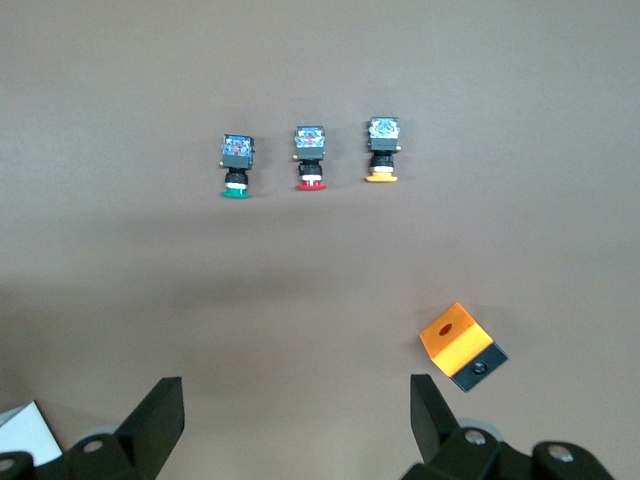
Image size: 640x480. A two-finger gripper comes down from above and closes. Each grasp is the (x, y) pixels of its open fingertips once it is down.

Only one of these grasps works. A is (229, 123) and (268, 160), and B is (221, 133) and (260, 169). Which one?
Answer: B

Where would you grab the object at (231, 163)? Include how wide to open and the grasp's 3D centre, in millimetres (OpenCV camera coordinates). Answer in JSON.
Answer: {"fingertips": [[216, 164], [261, 168]], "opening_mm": 59, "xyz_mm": [-108, -98, 501]}

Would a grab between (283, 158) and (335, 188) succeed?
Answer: Yes

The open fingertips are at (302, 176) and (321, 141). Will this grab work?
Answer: No

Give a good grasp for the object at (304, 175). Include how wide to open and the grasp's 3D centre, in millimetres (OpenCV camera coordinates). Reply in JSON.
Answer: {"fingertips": [[287, 159], [332, 157]], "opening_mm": 57, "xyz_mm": [-16, -106, 496]}

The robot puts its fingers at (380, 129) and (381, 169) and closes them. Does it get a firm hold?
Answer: No

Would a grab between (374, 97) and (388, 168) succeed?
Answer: No

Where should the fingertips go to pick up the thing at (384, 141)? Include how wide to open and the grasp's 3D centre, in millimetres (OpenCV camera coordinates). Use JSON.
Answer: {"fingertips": [[360, 149], [405, 150]], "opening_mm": 56, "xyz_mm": [77, -117, 492]}

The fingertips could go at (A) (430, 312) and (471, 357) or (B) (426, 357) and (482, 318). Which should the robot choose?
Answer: B

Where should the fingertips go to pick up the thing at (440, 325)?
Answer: [[437, 370], [490, 326]]

